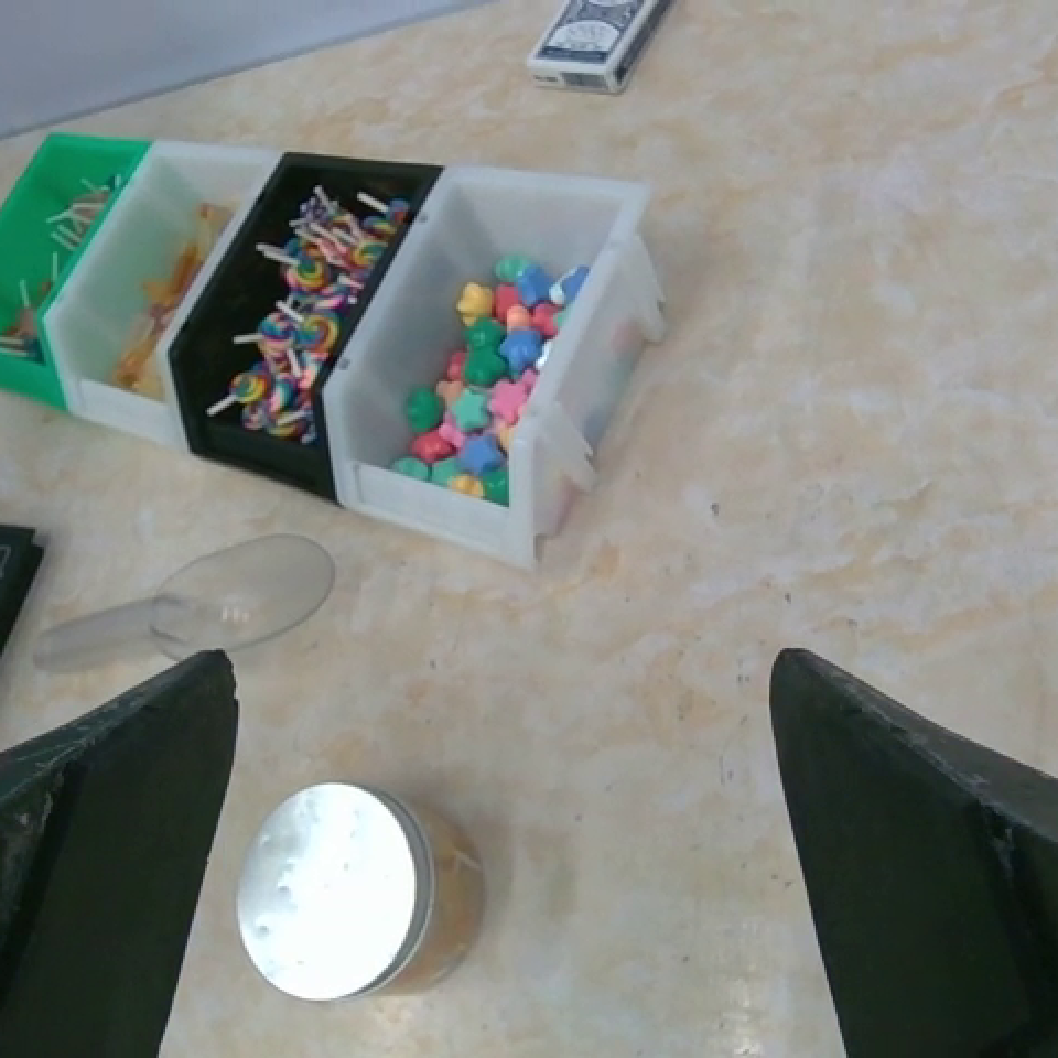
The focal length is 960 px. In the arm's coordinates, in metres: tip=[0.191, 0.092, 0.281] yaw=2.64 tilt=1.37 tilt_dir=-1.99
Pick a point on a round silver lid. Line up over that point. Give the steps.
Round silver lid: at (329, 902)
Spot straight below the gripper: (784, 886)
Gap right in the image ~ -0.164 m
Gap up in the image ~ -0.006 m
Image right, in the arm's axes = (cos(yaw), sin(yaw)) = (cos(2.64), sin(2.64)) = (-0.877, 0.481)
Image up, in the arm's axes = (-sin(yaw), cos(yaw)) = (-0.481, -0.877)
Move = gap right * image right + gap up * image up = -0.164 * (-0.877, 0.481) + (-0.006) * (-0.481, -0.877) = (0.147, -0.074) m
Goal = tip + move = (0.191, 0.092) + (0.147, -0.074) = (0.338, 0.018) m
Distance to move = sqrt(0.147**2 + (-0.074)**2) = 0.165 m
Lined up before the move (within 0.02 m)? 0.165 >= 0.02, so no
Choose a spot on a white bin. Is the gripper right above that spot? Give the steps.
White bin: at (497, 210)
Spot straight below the gripper: (784, 886)
Gap right in the image ~ -0.095 m
Gap up in the image ~ 0.331 m
Image right, in the arm's axes = (cos(yaw), sin(yaw)) = (cos(2.64), sin(2.64)) = (-0.877, 0.481)
Image up, in the arm's axes = (-sin(yaw), cos(yaw)) = (-0.481, -0.877)
Move = gap right * image right + gap up * image up = -0.095 * (-0.877, 0.481) + 0.331 * (-0.481, -0.877) = (-0.076, -0.336) m
Goal = tip + move = (0.191, 0.092) + (-0.076, -0.336) = (0.115, -0.244) m
Distance to move = sqrt((-0.076)**2 + (-0.336)**2) = 0.344 m
Lined up (within 0.02 m)? 0.344 >= 0.02, so no
